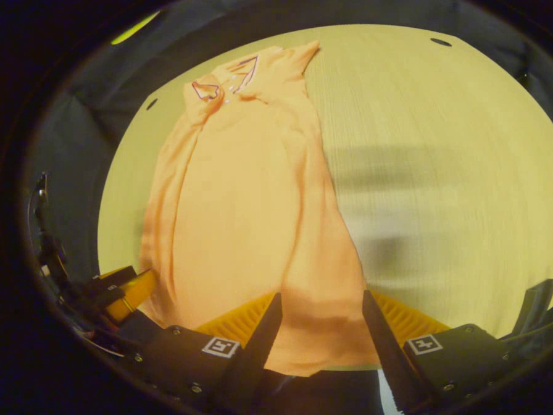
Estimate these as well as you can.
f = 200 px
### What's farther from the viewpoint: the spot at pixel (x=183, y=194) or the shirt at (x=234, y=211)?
the spot at pixel (x=183, y=194)

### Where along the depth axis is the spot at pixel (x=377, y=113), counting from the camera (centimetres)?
16.6 cm

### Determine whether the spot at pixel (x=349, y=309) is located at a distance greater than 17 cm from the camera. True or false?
false

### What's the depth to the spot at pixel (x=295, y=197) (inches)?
6.7 in

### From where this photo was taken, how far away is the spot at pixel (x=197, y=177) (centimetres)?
23.1 cm

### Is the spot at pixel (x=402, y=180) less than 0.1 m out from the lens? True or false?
false

